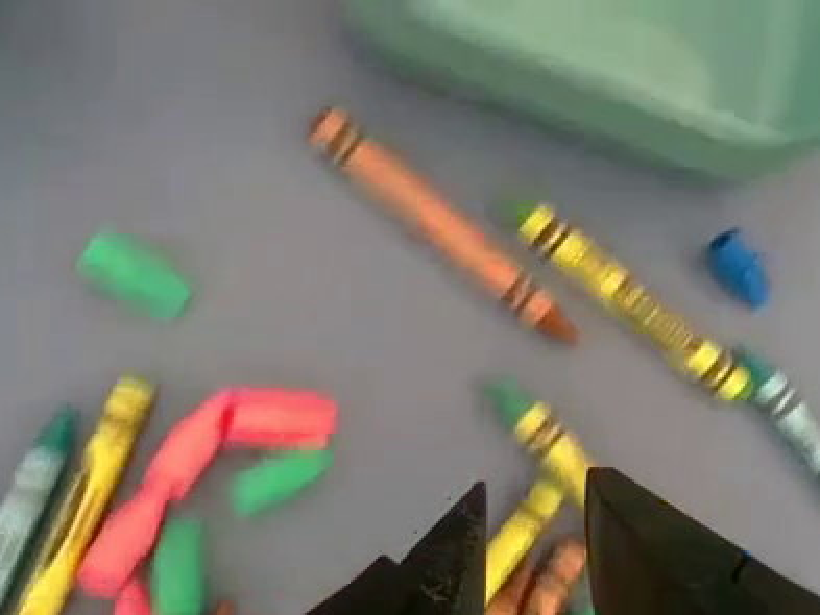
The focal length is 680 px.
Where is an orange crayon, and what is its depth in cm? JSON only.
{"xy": [378, 169], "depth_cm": 17.8}
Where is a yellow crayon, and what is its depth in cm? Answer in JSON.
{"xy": [549, 236], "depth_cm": 18.5}
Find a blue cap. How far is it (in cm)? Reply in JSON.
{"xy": [735, 261], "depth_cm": 19.3}
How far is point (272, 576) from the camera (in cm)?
16.6
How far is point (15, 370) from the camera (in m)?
0.159
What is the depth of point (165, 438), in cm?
16.5
